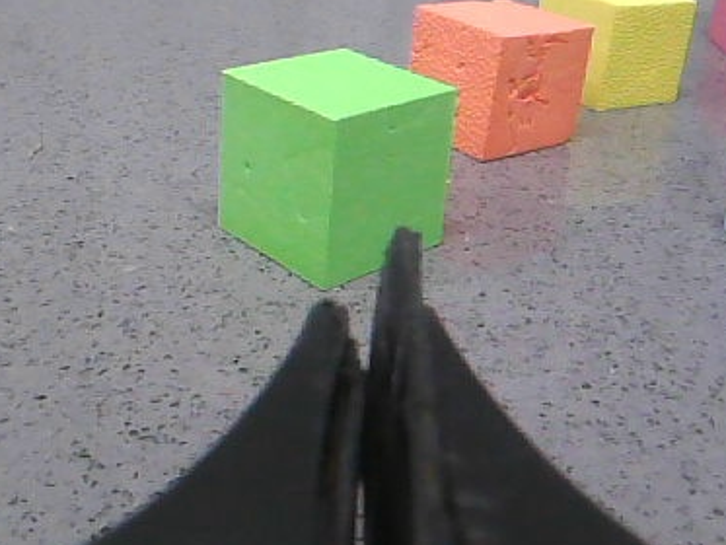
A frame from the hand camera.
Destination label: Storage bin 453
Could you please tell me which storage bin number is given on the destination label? The destination label gives storage bin 453.
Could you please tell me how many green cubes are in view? One green cube.
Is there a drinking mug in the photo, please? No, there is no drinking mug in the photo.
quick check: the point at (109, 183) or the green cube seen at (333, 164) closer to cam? The green cube seen at (333, 164)
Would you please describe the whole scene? Brightly coloured cubes, including a green, an orange and a yellow one, sit in a row on a grey speckled surface. A pink object is just visible at the right edge. Dark gripper fingers reach in from the bottom of the photo.
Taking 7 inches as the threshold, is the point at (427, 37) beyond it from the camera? Yes
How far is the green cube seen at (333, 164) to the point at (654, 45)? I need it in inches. 11.2 inches
